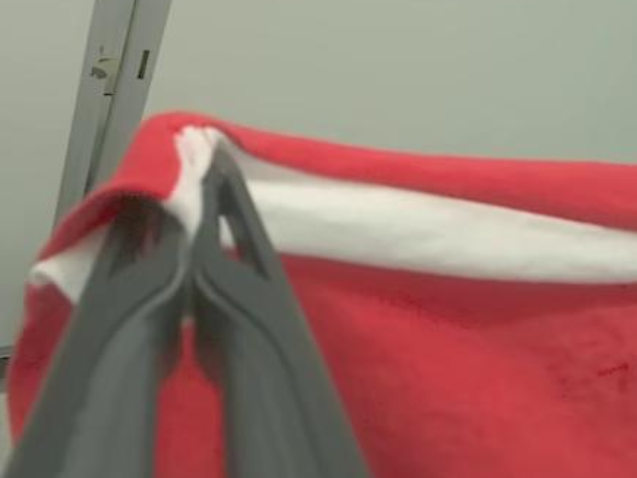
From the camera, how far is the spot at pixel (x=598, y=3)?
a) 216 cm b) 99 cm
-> b) 99 cm
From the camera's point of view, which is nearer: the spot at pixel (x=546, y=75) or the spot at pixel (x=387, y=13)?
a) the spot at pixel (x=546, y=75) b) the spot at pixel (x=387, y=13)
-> b) the spot at pixel (x=387, y=13)
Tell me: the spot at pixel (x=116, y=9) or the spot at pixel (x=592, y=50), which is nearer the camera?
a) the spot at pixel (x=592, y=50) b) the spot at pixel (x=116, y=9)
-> b) the spot at pixel (x=116, y=9)
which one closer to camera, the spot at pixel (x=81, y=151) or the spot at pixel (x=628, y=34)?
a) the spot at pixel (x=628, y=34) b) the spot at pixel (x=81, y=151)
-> b) the spot at pixel (x=81, y=151)
